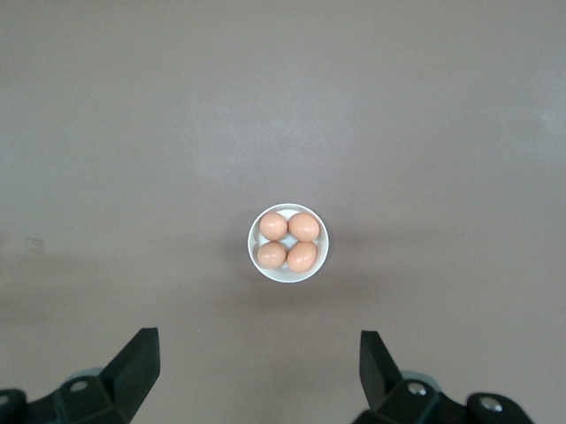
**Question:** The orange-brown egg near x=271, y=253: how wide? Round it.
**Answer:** 4 centimeters

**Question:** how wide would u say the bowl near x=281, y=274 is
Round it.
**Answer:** 12 centimeters

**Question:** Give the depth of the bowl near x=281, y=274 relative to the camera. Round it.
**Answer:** 52 centimeters

